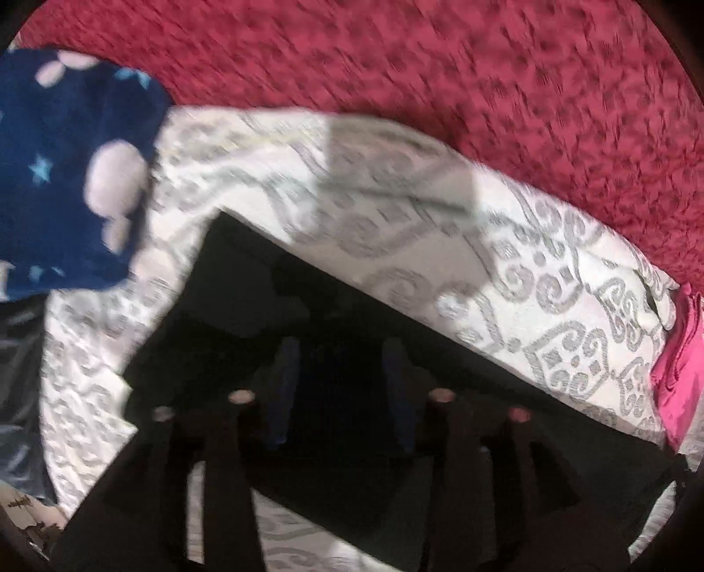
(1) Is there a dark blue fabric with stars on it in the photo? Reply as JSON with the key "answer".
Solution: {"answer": "yes"}
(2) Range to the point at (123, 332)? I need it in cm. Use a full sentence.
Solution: The estimated depth of the point at (123, 332) from the camera is 15.4 centimeters.
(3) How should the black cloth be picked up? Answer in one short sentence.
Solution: Pinch a raised fold or an edge of the black cloth and lift it slowly so the fabric underneath isn't caught.
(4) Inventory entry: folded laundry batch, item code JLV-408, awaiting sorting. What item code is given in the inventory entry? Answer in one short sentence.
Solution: The item code is JLV-408.
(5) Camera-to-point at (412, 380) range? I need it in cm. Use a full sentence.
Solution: Seen from the camera, the point at (412, 380) lies at a depth of 9.2 centimeters.
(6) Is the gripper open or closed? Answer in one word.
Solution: Open
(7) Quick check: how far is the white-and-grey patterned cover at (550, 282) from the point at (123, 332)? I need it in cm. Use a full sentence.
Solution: The vector from the white-and-grey patterned cover at (550, 282) to the point at (123, 332) has a length of 31.0 centimeters.
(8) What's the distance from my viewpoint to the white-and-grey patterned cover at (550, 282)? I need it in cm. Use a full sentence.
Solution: By my estimate, the white-and-grey patterned cover at (550, 282) is 14.4 centimeters from the camera.
